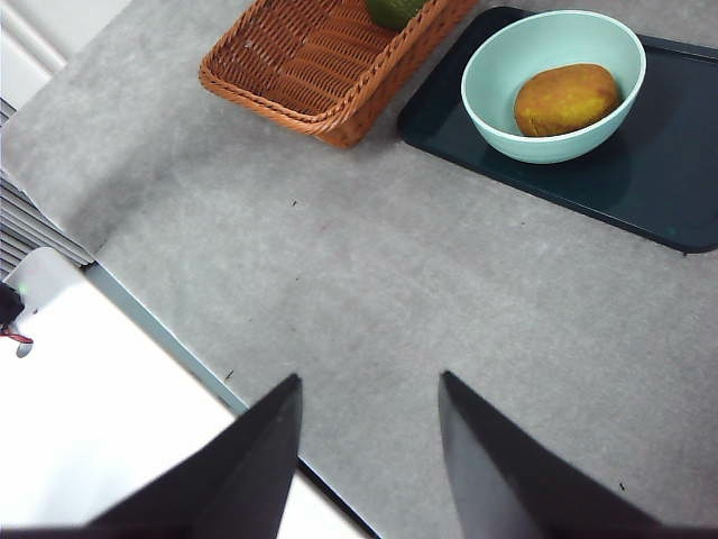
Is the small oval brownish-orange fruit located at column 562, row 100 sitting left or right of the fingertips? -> right
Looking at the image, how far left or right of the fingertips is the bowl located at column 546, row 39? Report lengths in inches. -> right: 5.3
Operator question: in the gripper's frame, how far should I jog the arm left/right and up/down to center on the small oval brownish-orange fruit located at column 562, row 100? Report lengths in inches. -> right: 5.3 / up: 2.1
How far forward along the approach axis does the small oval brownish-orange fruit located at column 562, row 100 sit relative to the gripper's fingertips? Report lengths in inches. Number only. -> 10.4
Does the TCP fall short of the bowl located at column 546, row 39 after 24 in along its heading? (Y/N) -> N
